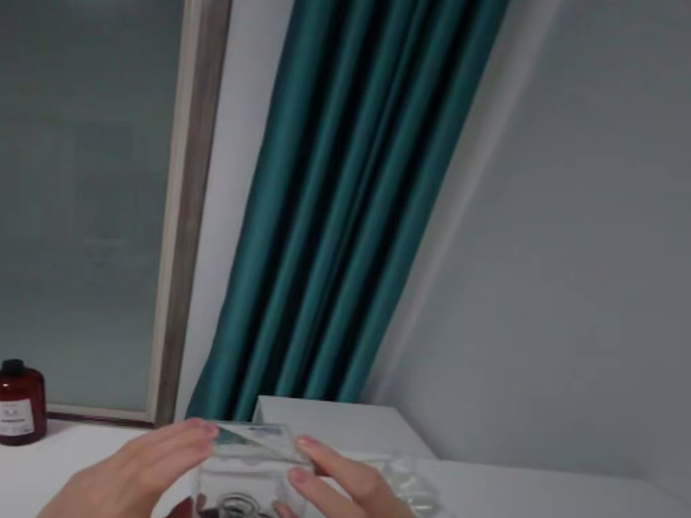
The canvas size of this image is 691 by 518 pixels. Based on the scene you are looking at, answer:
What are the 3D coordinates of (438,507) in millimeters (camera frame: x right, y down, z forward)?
(116, 381, 517)

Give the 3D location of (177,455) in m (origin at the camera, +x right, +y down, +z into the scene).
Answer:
(-0.084, 0.141, 0.208)

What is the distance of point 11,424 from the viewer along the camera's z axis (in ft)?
1.324

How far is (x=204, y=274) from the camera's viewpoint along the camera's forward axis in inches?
50.44

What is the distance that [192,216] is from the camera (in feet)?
4.017

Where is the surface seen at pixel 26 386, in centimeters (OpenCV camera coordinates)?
(-37.4, 19.4, 42.2)

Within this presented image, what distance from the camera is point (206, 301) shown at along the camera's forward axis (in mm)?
1304

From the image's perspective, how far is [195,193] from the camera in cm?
122.2

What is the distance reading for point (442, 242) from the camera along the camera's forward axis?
1399 millimetres

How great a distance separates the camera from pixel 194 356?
1350 mm

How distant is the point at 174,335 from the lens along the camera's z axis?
1.312 m

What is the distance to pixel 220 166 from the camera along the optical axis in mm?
1222
